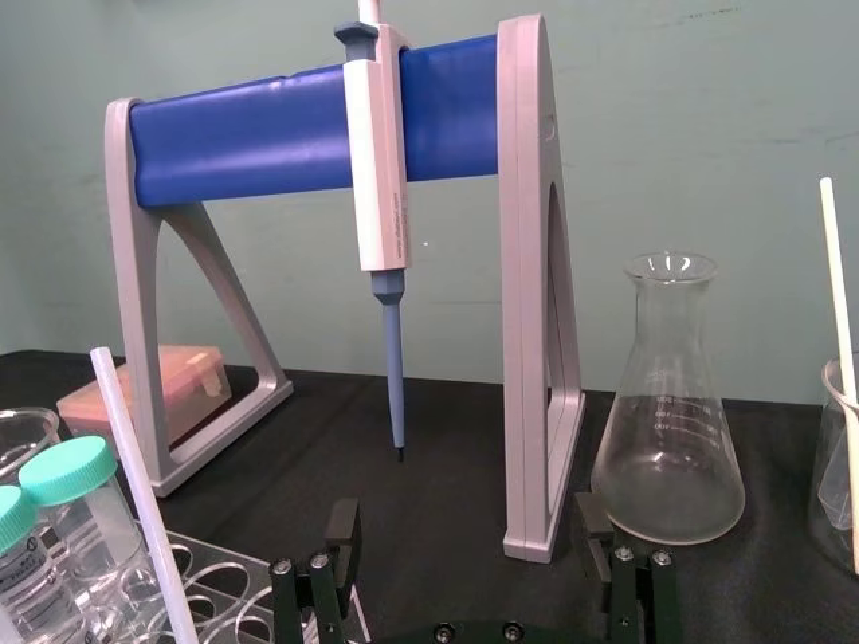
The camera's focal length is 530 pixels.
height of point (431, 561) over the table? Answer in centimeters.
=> 0.0 centimeters
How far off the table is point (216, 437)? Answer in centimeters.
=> 1.5 centimeters
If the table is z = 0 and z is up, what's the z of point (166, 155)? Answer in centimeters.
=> 23.5 centimeters
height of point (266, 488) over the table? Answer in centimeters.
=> 0.0 centimeters
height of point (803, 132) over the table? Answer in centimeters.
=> 15.7 centimeters
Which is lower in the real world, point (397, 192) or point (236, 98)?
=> point (397, 192)
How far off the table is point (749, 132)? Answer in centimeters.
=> 16.3 centimeters
